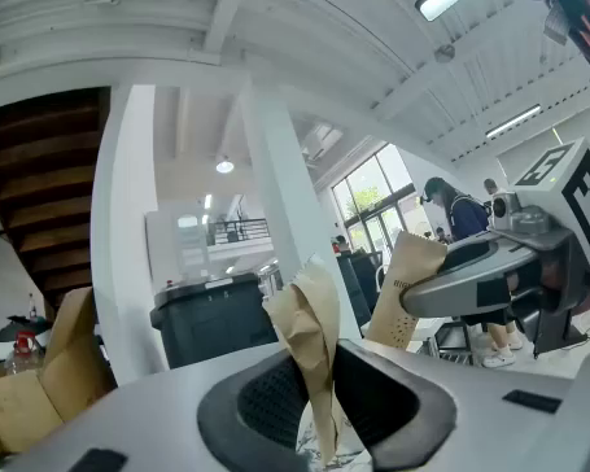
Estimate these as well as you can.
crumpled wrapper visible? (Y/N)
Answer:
Y.
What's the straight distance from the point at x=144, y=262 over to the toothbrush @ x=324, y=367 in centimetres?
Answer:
Not found.
